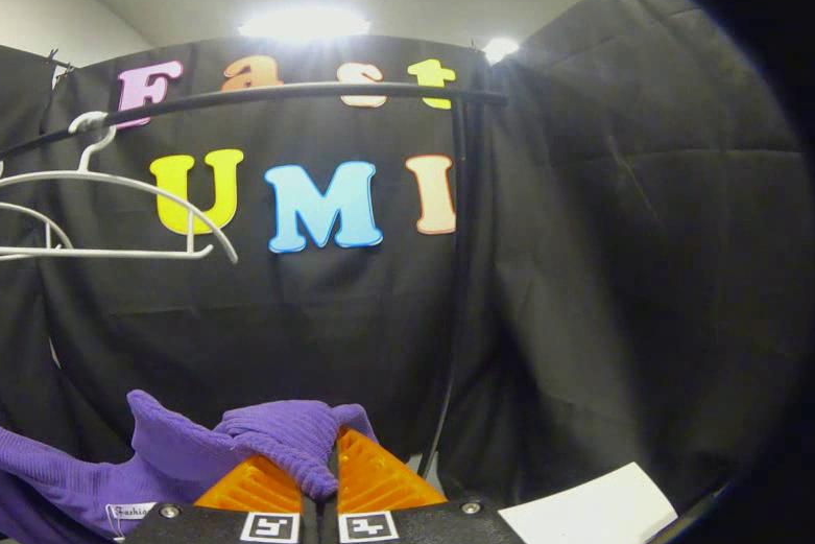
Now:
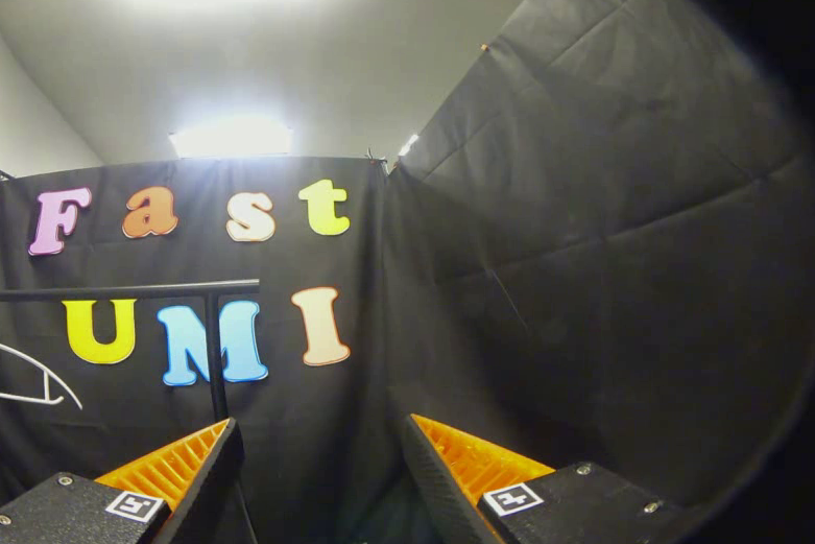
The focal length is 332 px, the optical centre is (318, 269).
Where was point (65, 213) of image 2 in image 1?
[152, 85]
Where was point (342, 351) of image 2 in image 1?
[455, 221]
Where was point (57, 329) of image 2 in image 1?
[144, 202]
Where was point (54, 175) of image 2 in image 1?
[135, 56]
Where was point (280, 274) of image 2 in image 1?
[393, 139]
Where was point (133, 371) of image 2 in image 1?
[234, 239]
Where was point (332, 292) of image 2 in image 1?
[446, 162]
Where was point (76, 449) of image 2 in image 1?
[161, 341]
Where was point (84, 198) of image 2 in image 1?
[174, 70]
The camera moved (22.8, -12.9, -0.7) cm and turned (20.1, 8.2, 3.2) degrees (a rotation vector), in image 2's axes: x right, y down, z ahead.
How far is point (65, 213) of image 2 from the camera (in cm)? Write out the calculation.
In image 1: (152, 85)
Lens distortion: too large to triangulate
Depth by eye ~ 112.1 cm
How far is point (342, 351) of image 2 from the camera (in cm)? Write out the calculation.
In image 1: (455, 221)
Lens distortion: too large to triangulate
Depth by eye ~ 114.7 cm
